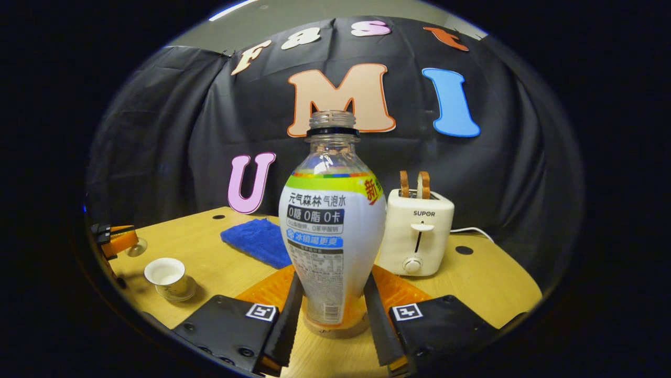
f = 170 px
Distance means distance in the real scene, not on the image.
est. distance the spot at pixel <430, 218> to the spot at pixel <225, 186>: 109.4 cm.
est. distance the spot at pixel <420, 86> to the spot at pixel <231, 189>: 106.8 cm.
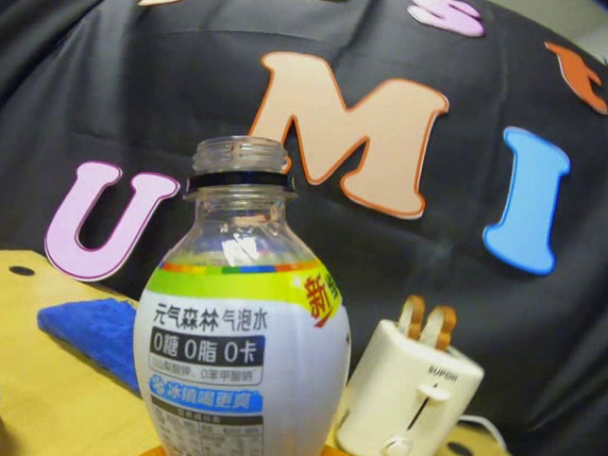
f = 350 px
est. distance the spot at pixel <436, 434> to the spot at pixel <331, 208>: 52.1 cm.
est. distance the spot at pixel <316, 214> to the spot at pixel <174, 40>: 76.8 cm.
